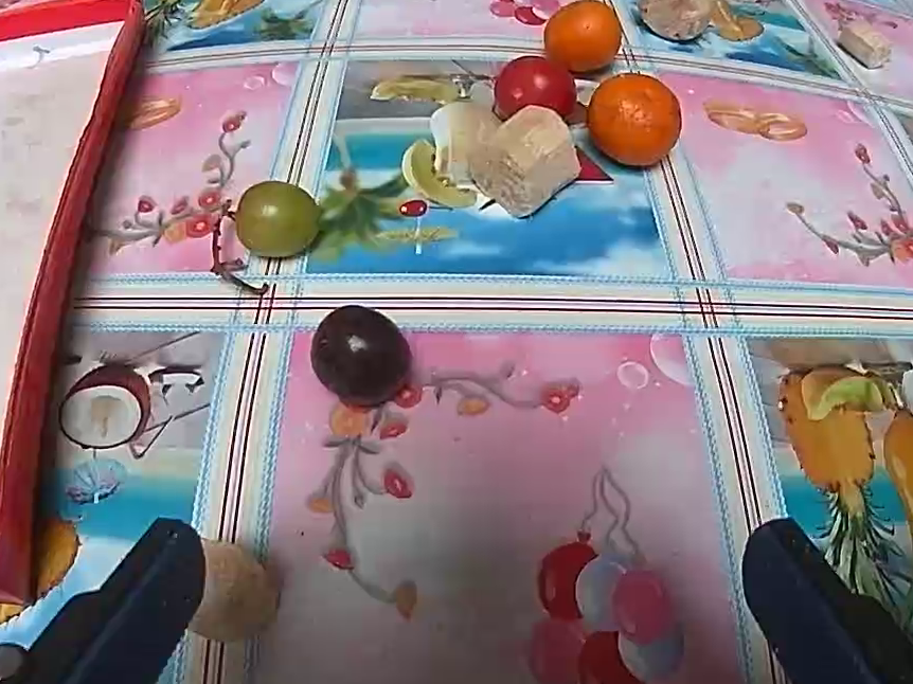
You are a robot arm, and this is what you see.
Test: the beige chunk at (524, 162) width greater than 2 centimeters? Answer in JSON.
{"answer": true}

